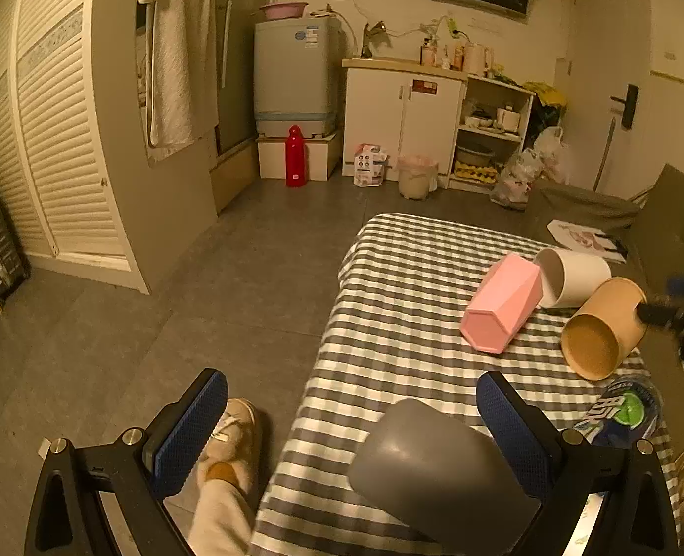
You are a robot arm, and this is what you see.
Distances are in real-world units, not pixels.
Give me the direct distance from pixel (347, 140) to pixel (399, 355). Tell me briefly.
roughly 185 cm
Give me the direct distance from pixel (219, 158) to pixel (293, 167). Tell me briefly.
roughly 47 cm
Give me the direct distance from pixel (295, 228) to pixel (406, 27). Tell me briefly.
roughly 169 cm
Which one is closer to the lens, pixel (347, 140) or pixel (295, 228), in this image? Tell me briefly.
Pixel (295, 228).
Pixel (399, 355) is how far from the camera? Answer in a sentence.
Its depth is about 26 cm.
